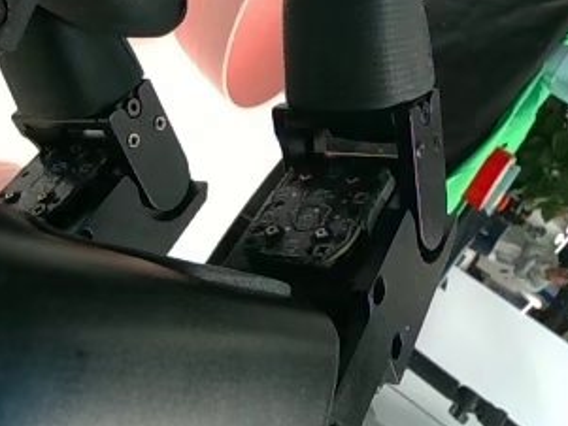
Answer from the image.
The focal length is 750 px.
Depth-wise, of the spot at pixel (214, 42) and the spot at pixel (493, 34), the nearer is the spot at pixel (214, 42).
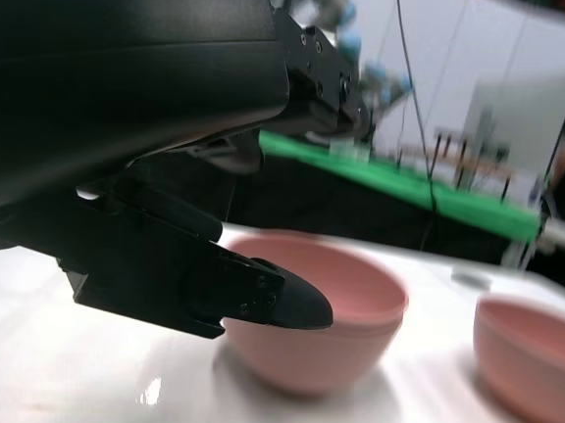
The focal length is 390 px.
Depth-wise, of the spot at pixel (555, 181) and the spot at pixel (44, 112), the nearer is the spot at pixel (44, 112).
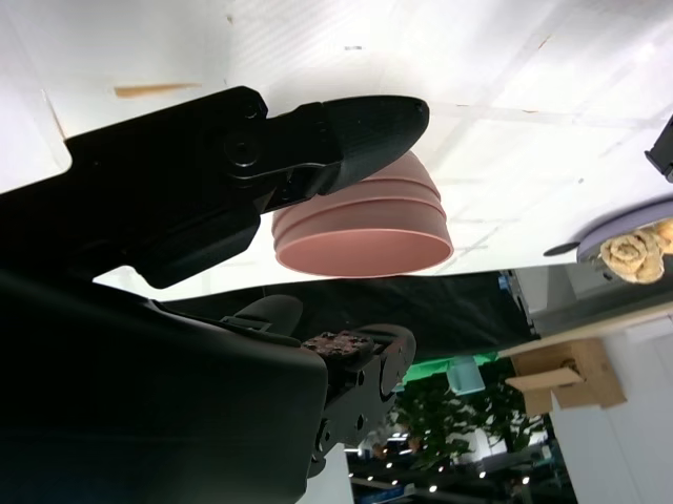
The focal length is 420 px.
Depth-wise, of the spot at pixel (332, 326) and the spot at pixel (74, 55), the nearer is the spot at pixel (74, 55).
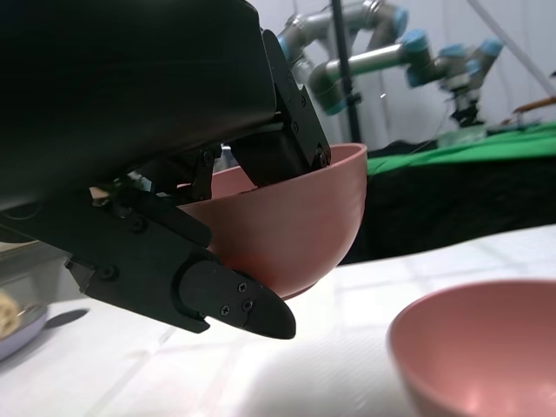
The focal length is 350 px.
Depth-wise, of the spot at pixel (519, 53) and the spot at pixel (446, 151), the nearer is the spot at pixel (446, 151).
